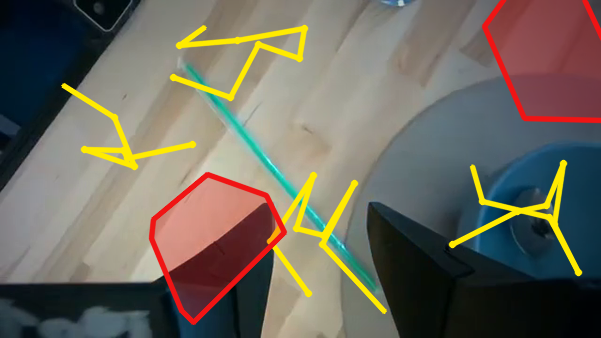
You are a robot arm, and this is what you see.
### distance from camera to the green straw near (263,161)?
approximately 269 mm

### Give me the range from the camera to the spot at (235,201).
approximately 266 mm

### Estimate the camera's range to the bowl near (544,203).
approximately 242 mm

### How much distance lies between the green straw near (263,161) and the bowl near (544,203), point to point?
approximately 232 mm

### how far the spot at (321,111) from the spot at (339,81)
approximately 33 mm

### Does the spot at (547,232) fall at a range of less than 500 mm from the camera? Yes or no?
yes

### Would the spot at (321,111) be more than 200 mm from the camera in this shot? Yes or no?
yes

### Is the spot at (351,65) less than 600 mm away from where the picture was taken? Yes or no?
yes

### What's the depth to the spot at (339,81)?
approximately 280 mm

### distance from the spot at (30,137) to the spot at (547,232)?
approximately 442 mm

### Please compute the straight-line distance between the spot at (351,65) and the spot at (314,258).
approximately 177 mm

